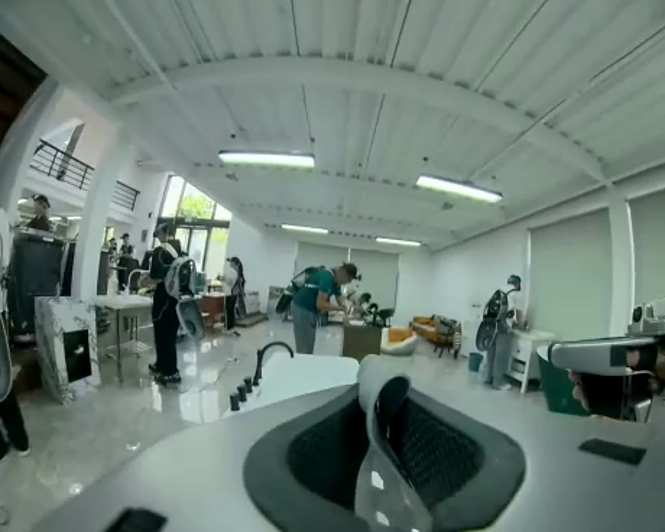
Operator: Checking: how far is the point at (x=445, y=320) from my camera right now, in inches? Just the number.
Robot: 152.4
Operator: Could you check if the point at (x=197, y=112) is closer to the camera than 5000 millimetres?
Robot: Yes.
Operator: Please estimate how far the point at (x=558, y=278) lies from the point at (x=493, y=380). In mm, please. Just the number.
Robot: 1836
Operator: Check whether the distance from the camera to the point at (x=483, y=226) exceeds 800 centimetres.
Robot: No.
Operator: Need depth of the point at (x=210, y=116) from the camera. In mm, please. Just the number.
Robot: 2099
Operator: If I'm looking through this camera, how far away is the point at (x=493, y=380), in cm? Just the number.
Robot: 231.2
